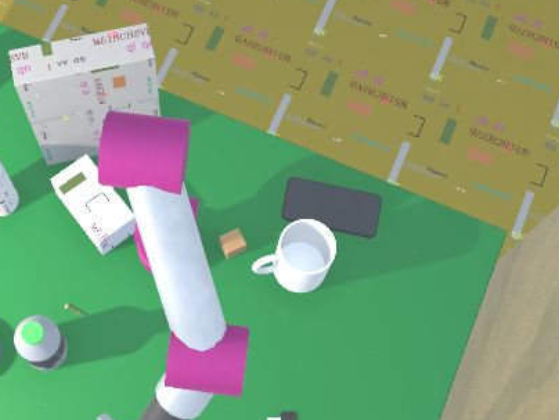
1. From this vantage point, how far off is pixel (519, 112)? Report lengths in meters. Reply in plain English.
That's 2.27 metres.
2. Less than 2 metres from the camera: is that where pixel (4, 214) is?
Yes
3. Checking: how far is the mug at (302, 254) from my camera right now? Report lengths in meters. Reply in plain English.
Approximately 1.48 metres.
4. Quick one: depth of the box at (85, 88)? Report lengths in meters. Reply in plain English.
It's about 1.28 metres away.
5. Does pixel (269, 83) fall at a range of less than 1 metre from the camera?
No
6. What distance separates pixel (6, 36) from the bottle at (40, 343)? Report lengths in meters. Reply in plain English.
Best guess: 0.55 metres.
7. Could you estimate how far the bottle at (40, 343) is from the camera? Report lengths in meters. Reply in plain English.
Estimated at 1.30 metres.
8. Camera-to-pixel (439, 381) range? Report lengths in meters. Reply in plain English.
Around 1.44 metres.
